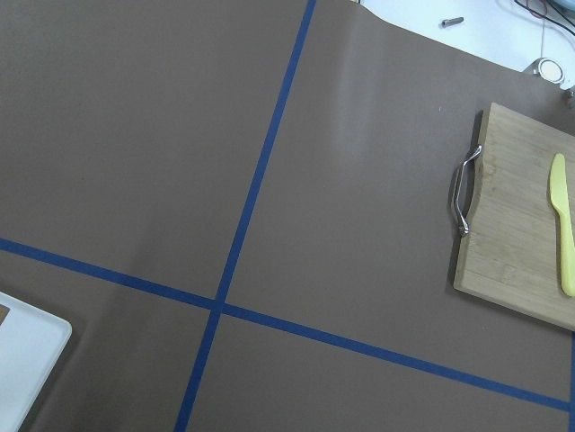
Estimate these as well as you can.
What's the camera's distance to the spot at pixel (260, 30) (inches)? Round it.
approx. 20 in

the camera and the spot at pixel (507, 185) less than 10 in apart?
no

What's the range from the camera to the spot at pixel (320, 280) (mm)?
approx. 432 mm

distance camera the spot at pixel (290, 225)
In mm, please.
approx. 441 mm

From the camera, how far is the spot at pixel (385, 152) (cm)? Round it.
approx. 49 cm

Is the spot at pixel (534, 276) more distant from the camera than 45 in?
no

